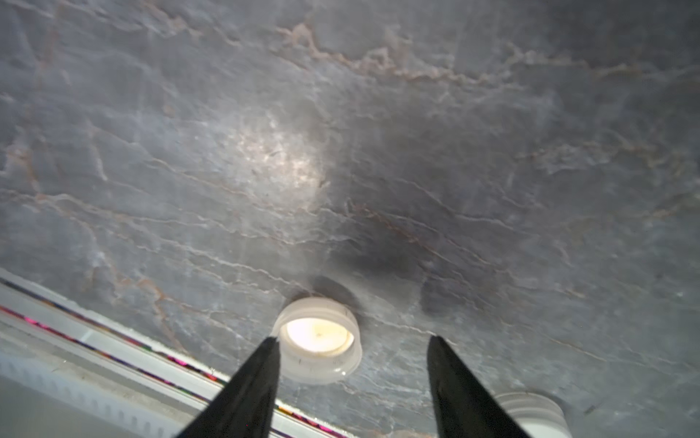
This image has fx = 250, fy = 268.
Query: Would you say the upturned cap is less than 3 in from the gripper's fingertips? Write 1 for yes and 0 for no.
Result: 1
